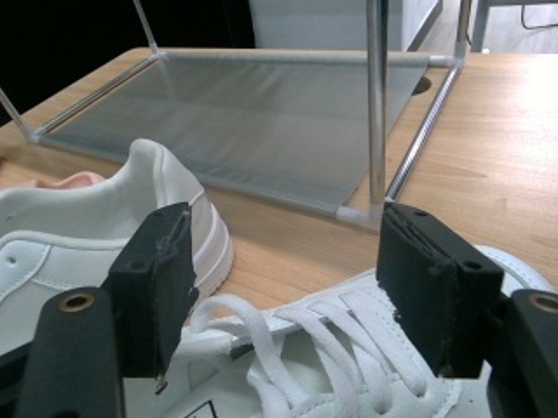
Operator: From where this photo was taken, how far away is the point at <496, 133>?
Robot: Around 33.3 cm
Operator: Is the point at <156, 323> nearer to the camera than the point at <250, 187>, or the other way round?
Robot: The point at <156, 323>
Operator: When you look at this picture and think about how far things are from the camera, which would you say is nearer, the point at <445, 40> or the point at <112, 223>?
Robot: The point at <112, 223>
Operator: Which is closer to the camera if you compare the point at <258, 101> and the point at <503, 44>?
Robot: The point at <258, 101>
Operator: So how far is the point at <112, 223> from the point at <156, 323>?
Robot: Around 21.0 cm
